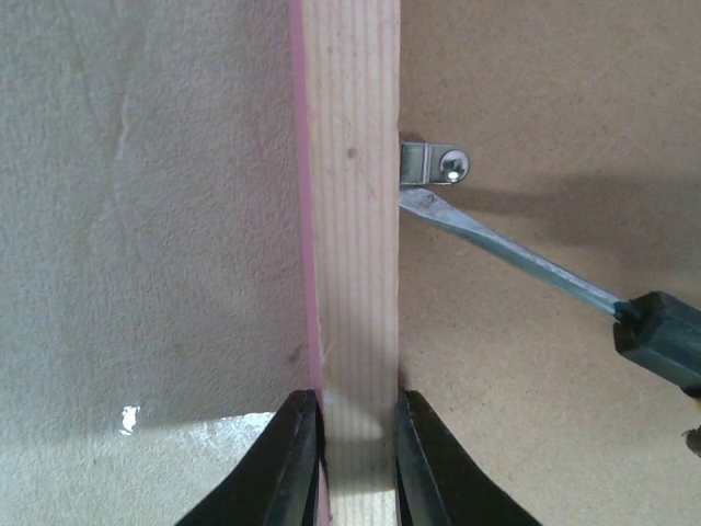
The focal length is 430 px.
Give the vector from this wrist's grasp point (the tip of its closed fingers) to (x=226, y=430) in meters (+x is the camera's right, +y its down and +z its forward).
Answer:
(-0.031, 0.005, 0.004)

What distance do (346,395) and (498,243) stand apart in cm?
4.1

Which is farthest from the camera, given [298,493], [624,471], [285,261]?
[624,471]

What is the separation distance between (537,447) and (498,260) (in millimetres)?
55

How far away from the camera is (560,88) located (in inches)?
3.42

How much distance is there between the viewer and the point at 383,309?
77 mm

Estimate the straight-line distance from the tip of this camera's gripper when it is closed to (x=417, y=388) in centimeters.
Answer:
1.5

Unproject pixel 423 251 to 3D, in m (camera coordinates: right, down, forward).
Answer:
(0.015, -0.003, 0.091)

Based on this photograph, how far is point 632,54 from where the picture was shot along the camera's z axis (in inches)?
3.48

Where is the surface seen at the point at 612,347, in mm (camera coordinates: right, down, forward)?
(67, 21, 109)

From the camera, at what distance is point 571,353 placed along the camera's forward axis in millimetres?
106

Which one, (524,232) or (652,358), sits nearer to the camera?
(652,358)

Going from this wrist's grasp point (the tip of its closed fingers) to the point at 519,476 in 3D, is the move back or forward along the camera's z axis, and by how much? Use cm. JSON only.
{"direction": "forward", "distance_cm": 1.8}

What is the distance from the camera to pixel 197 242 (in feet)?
0.283

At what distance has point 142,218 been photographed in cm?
8.3

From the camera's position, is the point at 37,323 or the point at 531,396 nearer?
the point at 37,323

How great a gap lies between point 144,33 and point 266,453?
74mm

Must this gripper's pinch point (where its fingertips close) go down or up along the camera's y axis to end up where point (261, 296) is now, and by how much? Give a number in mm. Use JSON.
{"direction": "up", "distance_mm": 27}

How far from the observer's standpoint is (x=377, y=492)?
3.36 inches

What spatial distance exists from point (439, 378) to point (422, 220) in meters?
0.038

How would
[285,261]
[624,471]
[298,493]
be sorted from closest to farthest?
[298,493] < [285,261] < [624,471]

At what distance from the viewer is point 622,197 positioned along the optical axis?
9.8 cm

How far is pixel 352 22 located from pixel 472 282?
0.057 meters

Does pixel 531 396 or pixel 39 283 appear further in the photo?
pixel 531 396

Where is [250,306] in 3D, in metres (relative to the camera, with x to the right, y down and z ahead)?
(-0.022, 0.009, 0.092)

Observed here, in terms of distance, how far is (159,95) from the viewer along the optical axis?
78 mm
